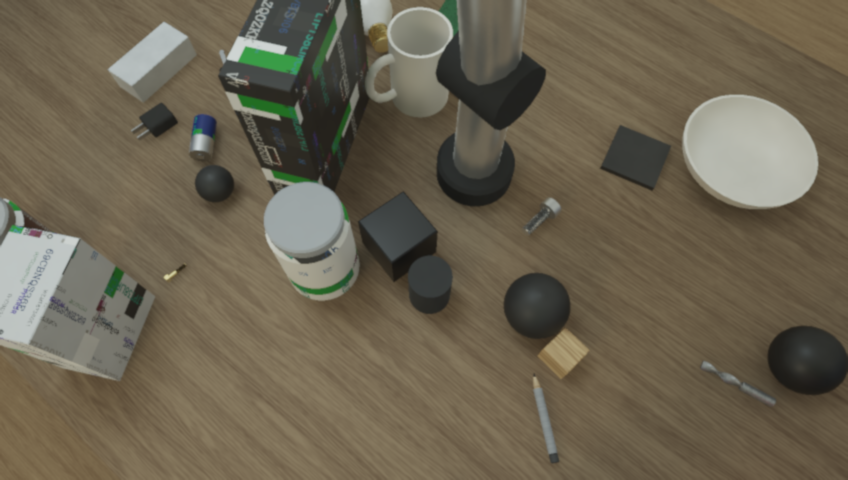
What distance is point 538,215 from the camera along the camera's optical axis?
657 millimetres

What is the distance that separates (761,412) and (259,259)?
0.543m

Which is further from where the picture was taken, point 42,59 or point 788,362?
point 42,59

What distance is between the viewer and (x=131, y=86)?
0.706m

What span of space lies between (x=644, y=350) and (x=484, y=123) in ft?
0.946

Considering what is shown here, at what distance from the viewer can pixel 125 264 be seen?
2.121ft

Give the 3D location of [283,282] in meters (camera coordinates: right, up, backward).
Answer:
(-0.152, -0.046, -0.639)

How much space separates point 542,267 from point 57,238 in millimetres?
464

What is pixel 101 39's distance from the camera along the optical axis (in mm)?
774

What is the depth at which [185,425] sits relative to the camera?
0.579 meters

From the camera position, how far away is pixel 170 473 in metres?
0.561

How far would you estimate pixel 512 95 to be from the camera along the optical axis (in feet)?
1.648

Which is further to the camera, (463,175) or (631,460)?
(463,175)

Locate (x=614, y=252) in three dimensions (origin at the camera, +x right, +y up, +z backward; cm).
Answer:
(21.2, -1.4, -65.7)

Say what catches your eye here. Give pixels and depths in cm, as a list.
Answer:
- cube (563, 353): 57.8 cm
- mug (412, 70): 65.0 cm

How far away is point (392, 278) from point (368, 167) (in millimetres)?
147

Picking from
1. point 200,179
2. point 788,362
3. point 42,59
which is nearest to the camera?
point 788,362

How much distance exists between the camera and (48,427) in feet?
3.994
